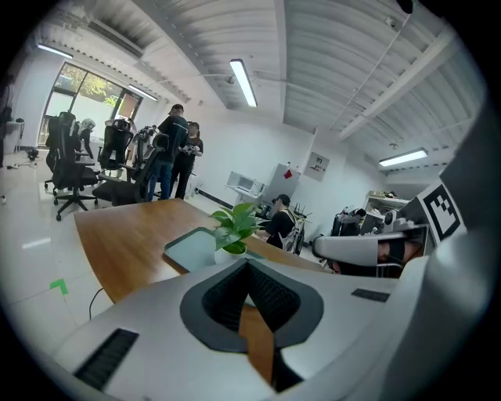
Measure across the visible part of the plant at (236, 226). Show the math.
Physical span ≈ 14.7 cm
Endpoints: (234, 208), (240, 253)
Apparent span = √((240 − 234)² + (253 − 208)²) = 45 px
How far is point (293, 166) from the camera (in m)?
2.93
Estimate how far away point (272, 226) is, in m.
1.39
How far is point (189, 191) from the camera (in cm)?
282.9
